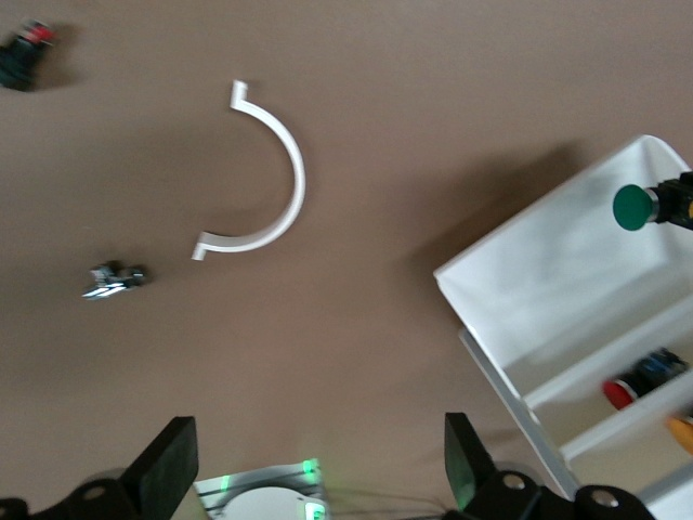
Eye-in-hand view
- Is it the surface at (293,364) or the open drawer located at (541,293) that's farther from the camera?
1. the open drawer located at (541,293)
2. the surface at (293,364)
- 2
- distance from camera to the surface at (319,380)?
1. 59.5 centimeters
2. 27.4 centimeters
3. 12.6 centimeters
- 1
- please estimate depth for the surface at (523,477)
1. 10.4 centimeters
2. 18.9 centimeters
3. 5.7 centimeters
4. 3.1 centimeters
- 1
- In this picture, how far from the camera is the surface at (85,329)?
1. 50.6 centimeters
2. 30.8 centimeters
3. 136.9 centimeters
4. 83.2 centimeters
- 1
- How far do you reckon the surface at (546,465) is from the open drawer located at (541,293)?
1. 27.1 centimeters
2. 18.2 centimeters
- 2
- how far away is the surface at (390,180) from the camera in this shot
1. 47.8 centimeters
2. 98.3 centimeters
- 1
